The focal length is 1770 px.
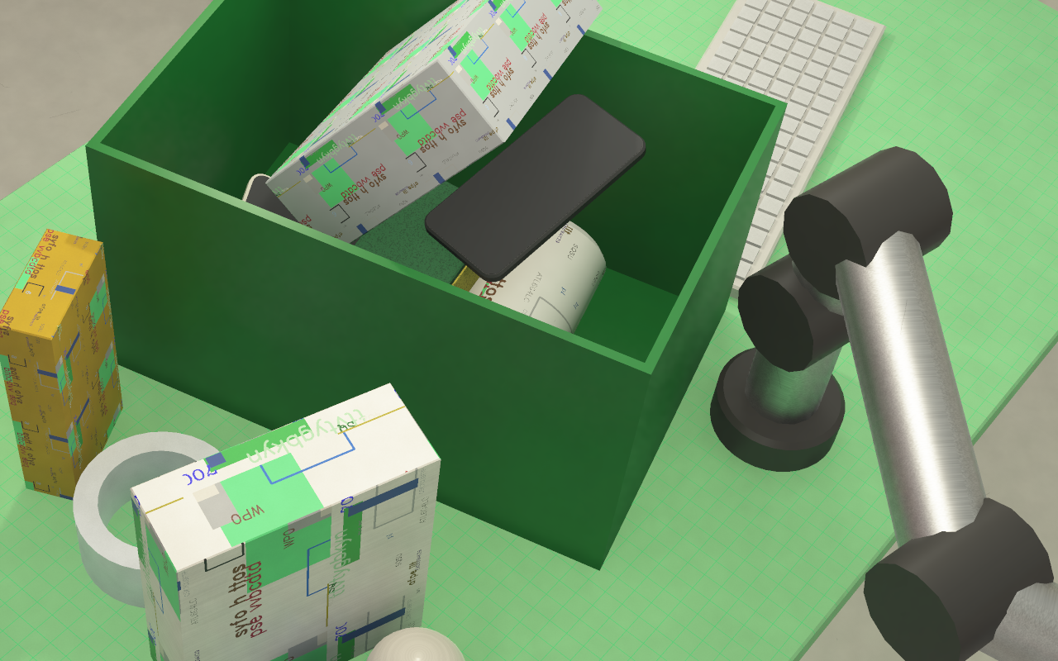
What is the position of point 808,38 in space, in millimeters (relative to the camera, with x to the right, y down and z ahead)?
(244, -255, 1547)

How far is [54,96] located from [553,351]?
66.51 inches

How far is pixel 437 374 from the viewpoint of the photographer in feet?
3.675

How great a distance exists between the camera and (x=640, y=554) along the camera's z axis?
121.6 cm

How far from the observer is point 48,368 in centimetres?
108.1

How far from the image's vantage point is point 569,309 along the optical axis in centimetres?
120.4

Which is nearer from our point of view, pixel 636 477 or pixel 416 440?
pixel 416 440

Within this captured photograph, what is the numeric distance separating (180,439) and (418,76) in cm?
30.9

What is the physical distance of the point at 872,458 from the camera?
1289mm

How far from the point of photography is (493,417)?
112.9 cm

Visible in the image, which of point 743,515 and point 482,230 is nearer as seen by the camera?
point 482,230

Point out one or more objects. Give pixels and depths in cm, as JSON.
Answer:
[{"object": "box", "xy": [60, 362], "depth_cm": 108.6}]

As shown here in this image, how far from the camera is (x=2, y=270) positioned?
1.313 meters

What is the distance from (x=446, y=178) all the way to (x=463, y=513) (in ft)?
0.866

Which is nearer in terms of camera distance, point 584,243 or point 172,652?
point 172,652

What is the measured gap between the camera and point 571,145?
119.2 centimetres

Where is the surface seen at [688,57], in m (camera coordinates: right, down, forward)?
(0.139, -0.237, 1.541)

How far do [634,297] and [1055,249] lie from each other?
0.359 m
